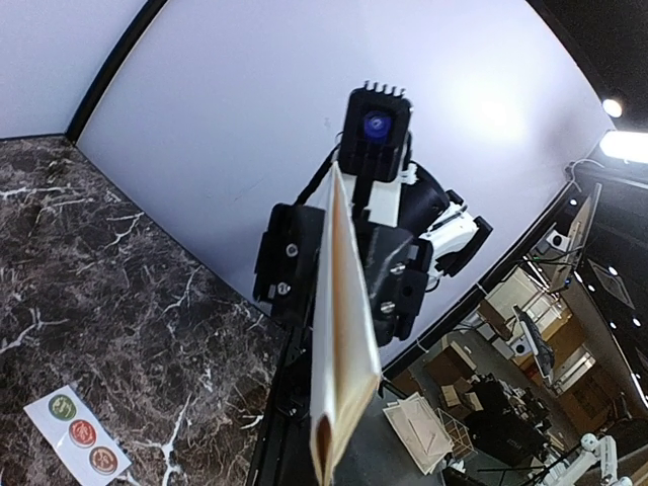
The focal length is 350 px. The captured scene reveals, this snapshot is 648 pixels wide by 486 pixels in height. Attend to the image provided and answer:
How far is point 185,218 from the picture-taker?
0.763 metres

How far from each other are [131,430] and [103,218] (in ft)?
1.343

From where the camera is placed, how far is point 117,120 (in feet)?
2.331

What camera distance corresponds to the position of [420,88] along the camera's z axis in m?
0.651

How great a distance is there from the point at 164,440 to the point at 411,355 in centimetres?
63.8

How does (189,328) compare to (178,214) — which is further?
(178,214)

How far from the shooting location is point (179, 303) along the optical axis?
0.567 meters

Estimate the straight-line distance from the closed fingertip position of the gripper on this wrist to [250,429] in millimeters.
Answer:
433

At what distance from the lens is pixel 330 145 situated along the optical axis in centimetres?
69.6

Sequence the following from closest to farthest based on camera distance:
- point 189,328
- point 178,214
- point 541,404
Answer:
point 189,328 → point 178,214 → point 541,404

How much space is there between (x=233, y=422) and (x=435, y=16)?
84.1 centimetres

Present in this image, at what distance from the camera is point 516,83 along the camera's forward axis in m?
0.623

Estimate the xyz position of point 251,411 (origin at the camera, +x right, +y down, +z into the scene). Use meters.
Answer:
(-0.098, 0.257, 0.488)

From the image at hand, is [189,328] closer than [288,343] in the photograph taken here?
Yes

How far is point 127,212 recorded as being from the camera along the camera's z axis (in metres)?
0.644

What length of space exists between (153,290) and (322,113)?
0.471 metres

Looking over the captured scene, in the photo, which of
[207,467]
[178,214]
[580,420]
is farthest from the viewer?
[580,420]

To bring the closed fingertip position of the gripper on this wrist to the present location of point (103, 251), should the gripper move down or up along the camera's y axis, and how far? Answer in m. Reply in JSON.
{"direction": "up", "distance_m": 0.042}

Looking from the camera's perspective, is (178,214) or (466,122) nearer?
(466,122)

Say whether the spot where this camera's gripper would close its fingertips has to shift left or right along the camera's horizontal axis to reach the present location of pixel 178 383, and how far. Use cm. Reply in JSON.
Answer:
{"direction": "left", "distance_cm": 19.3}

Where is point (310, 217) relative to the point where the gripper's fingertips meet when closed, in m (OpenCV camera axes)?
(-0.005, -0.068, 0.083)

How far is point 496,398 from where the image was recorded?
300.5cm

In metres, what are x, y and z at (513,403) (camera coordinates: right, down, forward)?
(2.045, 1.638, 2.929)

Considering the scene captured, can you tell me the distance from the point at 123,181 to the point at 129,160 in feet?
0.182

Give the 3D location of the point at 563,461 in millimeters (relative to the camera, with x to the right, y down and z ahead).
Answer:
(2170, 1894, 2083)

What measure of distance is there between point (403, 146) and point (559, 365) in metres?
5.628

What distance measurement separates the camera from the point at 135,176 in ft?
2.443
